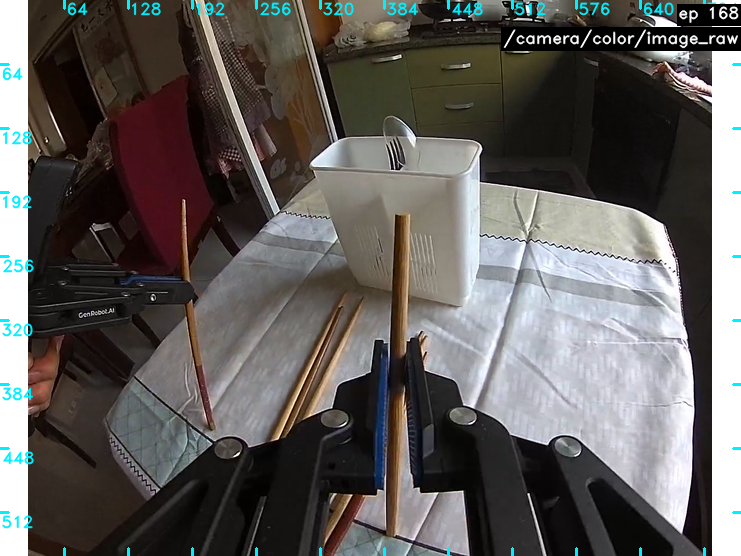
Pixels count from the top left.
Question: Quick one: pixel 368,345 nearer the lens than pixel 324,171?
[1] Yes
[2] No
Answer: [2]

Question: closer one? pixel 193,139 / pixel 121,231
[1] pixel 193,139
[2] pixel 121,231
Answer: [1]

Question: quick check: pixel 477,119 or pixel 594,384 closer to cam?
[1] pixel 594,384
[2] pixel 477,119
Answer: [1]

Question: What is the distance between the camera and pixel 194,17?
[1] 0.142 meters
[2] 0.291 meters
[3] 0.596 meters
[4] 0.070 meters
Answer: [3]

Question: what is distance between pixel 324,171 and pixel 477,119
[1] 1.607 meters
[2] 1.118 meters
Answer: [1]

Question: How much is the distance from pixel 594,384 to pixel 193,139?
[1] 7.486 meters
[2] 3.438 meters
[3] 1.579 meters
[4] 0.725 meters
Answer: [3]

